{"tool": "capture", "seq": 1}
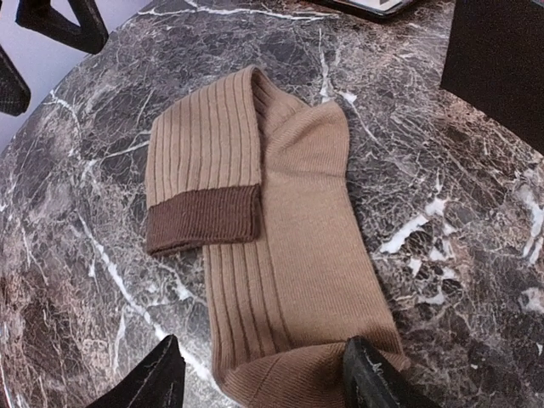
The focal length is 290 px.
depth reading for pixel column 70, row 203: 7 in
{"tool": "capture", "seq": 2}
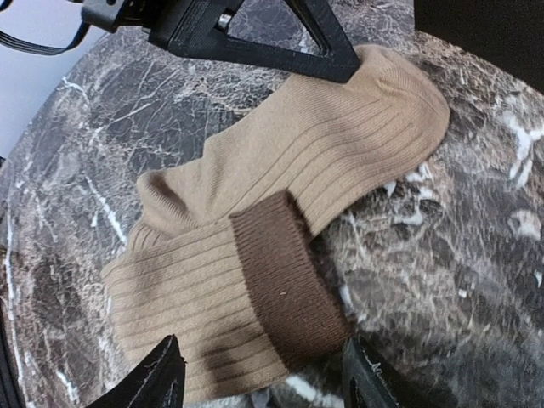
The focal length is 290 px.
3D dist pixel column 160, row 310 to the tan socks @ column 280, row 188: 3 in
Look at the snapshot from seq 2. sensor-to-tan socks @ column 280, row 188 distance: 5 in
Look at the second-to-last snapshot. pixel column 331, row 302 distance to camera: 4 in
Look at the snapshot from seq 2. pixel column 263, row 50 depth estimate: 4 in
